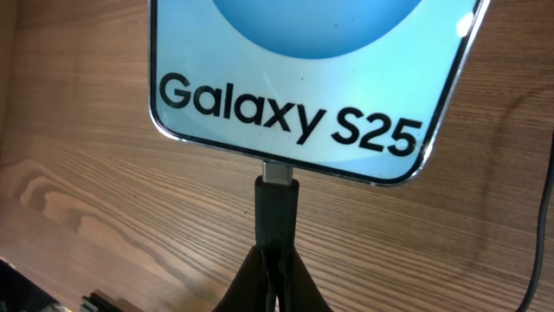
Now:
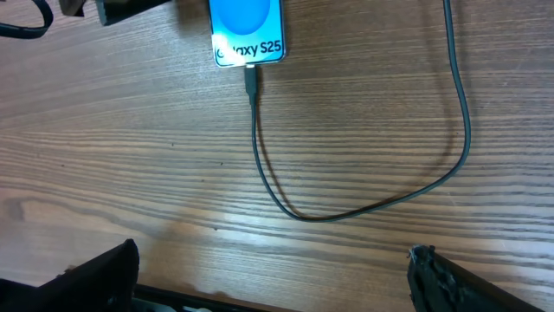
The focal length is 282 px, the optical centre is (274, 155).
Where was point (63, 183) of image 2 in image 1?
[128, 212]
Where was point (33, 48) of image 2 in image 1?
hidden
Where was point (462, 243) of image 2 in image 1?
out of view
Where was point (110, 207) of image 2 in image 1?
[162, 248]
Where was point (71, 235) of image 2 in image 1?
[113, 261]
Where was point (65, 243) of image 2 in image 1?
[103, 266]
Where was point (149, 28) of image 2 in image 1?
hidden
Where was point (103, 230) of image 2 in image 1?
[145, 267]
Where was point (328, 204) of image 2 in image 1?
out of view
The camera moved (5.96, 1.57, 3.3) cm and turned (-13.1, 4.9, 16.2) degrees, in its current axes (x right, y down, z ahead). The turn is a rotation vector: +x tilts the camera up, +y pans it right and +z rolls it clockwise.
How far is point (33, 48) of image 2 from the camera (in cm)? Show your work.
In image 1: hidden, so can't triangulate
Depth ≈ 35.0 cm
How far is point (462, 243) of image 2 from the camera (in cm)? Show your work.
In image 1: out of view, so can't triangulate
Depth ≈ 24.5 cm
